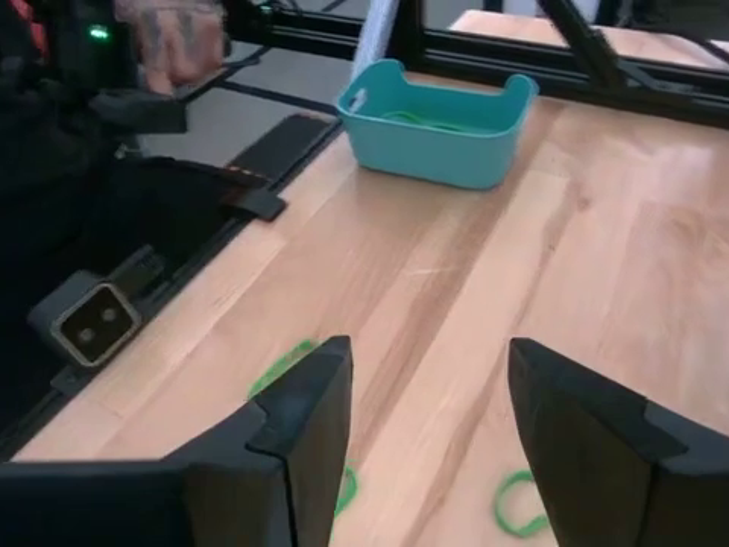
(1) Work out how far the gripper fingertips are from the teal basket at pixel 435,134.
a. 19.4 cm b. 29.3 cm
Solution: b
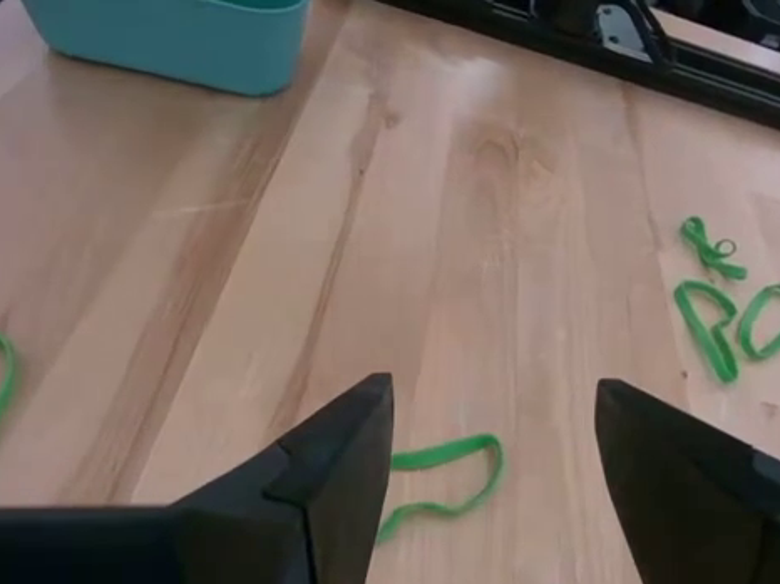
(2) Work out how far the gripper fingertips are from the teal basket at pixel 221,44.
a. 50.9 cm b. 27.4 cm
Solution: b
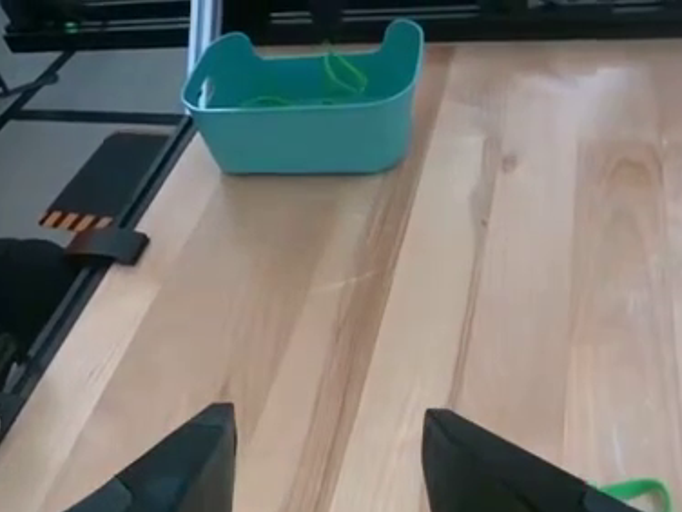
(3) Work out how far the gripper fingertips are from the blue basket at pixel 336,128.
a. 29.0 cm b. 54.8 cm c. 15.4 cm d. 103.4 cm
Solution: a
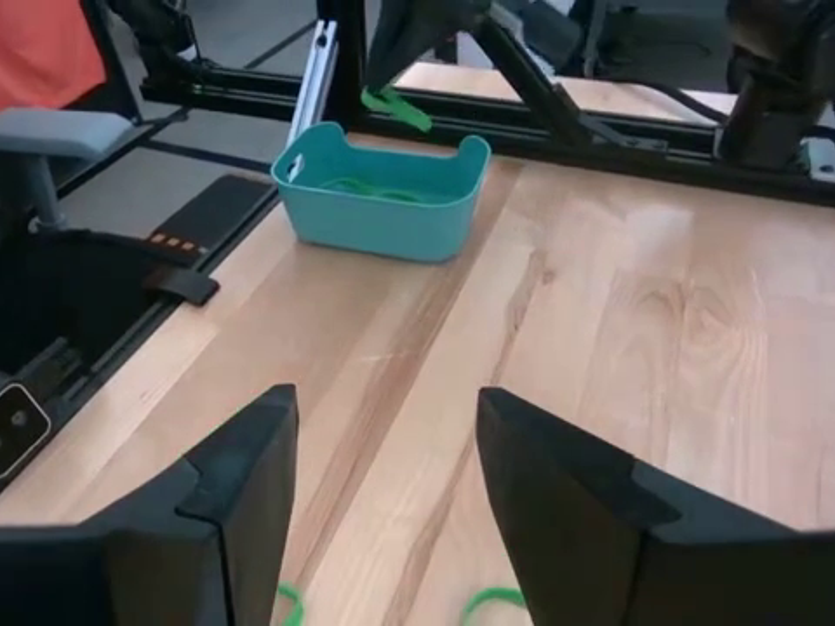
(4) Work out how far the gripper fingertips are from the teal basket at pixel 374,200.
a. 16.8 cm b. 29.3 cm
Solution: b
